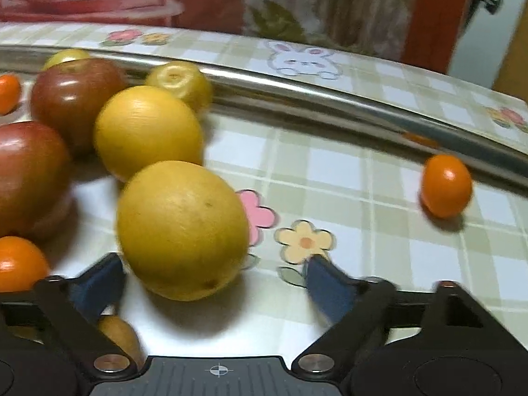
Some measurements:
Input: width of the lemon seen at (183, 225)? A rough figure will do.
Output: The width of the lemon seen at (183, 225) is 4 centimetres.
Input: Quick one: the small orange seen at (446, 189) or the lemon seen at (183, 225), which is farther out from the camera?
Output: Between the lemon seen at (183, 225) and the small orange seen at (446, 189), the more distant from the lens is the small orange.
